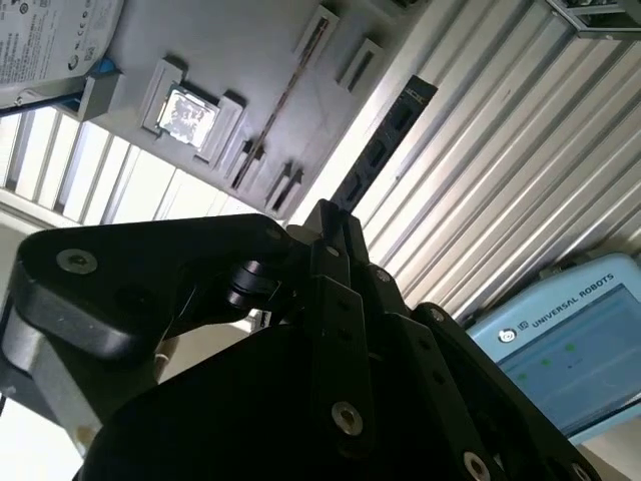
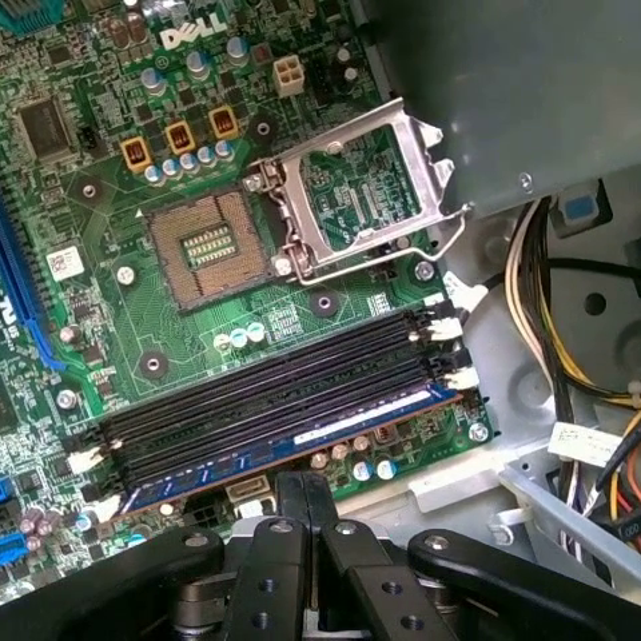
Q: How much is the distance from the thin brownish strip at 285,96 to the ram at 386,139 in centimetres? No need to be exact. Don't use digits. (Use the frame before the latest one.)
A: seventeen centimetres
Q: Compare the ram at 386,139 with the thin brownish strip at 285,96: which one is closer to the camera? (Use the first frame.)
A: the ram
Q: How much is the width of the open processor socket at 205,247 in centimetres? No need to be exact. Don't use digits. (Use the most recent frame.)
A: four centimetres
